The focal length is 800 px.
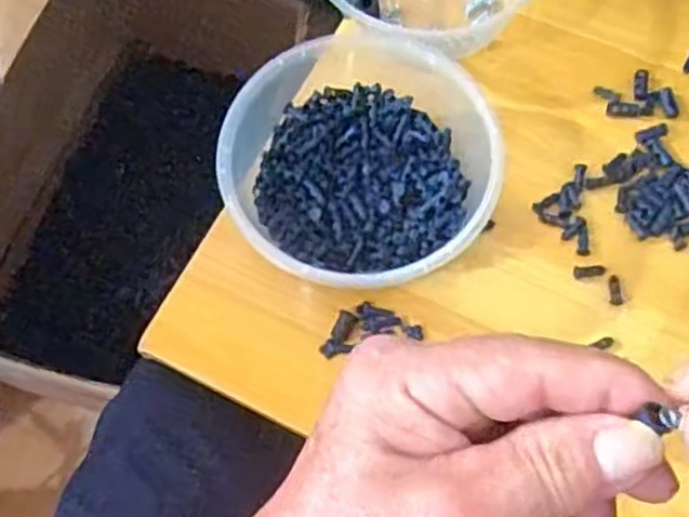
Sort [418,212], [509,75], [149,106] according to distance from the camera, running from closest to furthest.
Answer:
[418,212]
[509,75]
[149,106]

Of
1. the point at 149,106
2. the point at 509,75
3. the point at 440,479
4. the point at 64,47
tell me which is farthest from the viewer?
the point at 149,106

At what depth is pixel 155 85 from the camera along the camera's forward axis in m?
1.039

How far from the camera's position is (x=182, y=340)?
1.447 feet

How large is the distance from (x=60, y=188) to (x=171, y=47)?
0.233 m

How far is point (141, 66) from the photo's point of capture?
1019 millimetres

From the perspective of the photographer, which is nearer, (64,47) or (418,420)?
(418,420)

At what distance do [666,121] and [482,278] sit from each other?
0.145 metres

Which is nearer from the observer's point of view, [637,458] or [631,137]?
[637,458]

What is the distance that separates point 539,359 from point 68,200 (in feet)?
2.920

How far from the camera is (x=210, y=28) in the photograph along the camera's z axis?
106.1 centimetres

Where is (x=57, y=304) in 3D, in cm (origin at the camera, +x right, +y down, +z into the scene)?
(-35.6, 5.7, 100.1)

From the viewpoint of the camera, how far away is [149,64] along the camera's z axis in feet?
3.365

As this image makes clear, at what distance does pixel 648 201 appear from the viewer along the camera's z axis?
0.437 metres

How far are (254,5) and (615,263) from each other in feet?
2.594

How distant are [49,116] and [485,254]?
0.682 meters

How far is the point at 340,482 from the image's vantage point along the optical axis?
200 millimetres

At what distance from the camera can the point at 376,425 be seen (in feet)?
0.662

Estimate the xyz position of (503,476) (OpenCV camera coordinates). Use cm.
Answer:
(3.9, 5.4, 19.7)

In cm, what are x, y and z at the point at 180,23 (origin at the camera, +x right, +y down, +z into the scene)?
(-21.4, -30.6, 103.4)

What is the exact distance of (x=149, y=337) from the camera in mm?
437

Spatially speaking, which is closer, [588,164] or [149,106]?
[588,164]

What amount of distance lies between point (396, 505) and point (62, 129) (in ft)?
2.865
